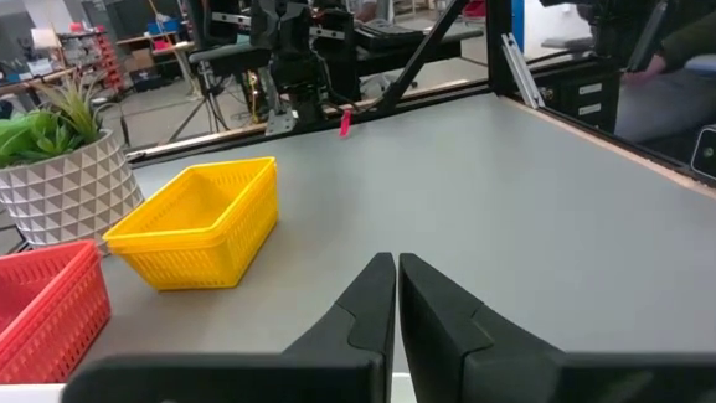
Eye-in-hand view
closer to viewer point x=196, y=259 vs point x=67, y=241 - point x=196, y=259
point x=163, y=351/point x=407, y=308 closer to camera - point x=407, y=308
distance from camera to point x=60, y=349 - 32.4 cm
